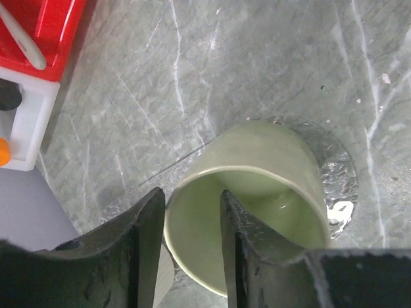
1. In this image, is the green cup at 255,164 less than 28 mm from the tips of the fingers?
No
